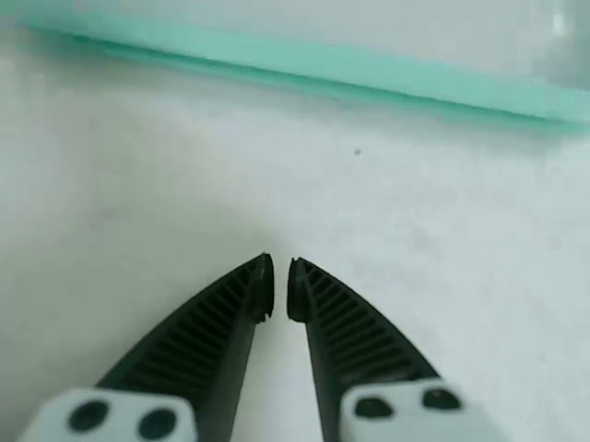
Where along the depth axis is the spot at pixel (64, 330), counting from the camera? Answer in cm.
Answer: Around 14.5 cm.
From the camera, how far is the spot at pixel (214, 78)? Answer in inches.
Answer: Around 6.3 in.
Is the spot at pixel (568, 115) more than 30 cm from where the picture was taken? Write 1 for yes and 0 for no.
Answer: 0
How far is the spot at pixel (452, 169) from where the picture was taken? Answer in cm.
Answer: Around 15.5 cm.
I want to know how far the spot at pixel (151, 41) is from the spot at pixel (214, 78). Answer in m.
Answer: Around 0.028 m.
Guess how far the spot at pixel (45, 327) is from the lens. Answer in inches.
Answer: Around 5.7 in.
